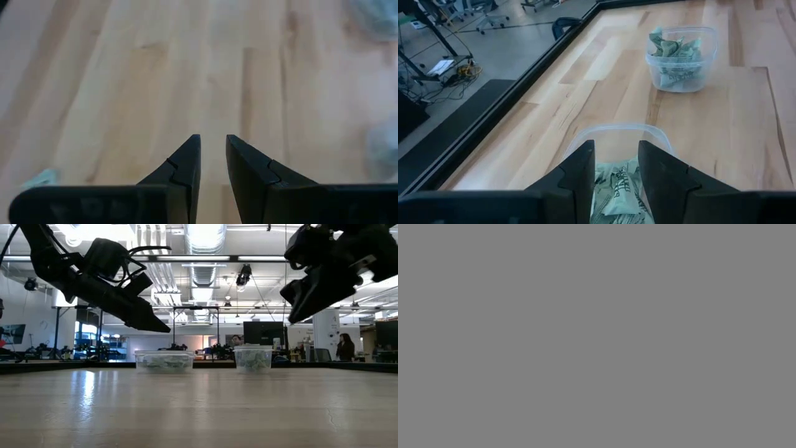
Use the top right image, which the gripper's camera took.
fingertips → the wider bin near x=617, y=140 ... 5 in
